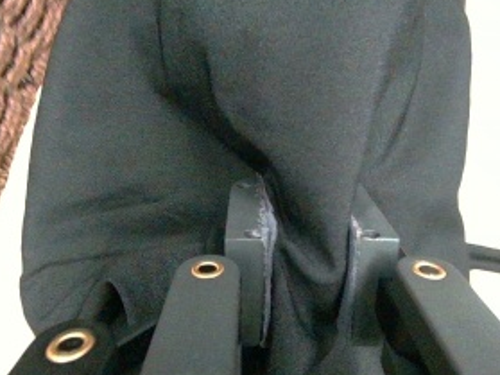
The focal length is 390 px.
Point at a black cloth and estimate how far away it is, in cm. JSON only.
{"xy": [282, 72], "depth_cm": 8.0}
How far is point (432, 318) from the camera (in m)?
0.057
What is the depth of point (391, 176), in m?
0.137
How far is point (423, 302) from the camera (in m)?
0.062
